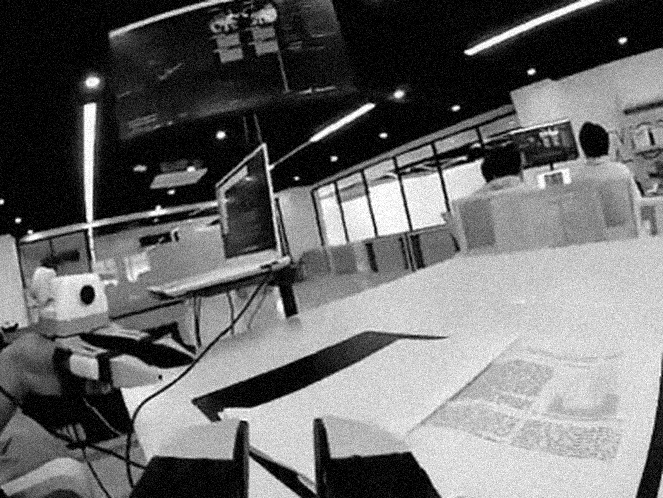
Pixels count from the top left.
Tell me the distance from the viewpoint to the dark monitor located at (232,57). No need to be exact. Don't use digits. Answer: seventy-eight centimetres
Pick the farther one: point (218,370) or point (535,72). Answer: point (535,72)
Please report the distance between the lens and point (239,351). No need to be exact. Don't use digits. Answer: sixty-five centimetres
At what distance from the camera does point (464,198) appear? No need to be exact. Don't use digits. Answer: one hundred eighty-eight centimetres
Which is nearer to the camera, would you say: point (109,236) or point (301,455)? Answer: point (301,455)
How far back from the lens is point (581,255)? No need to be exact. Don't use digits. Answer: eighty centimetres
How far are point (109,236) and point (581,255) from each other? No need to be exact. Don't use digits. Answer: six hundred twelve centimetres
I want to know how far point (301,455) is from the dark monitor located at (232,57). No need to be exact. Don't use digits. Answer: eighty-six centimetres
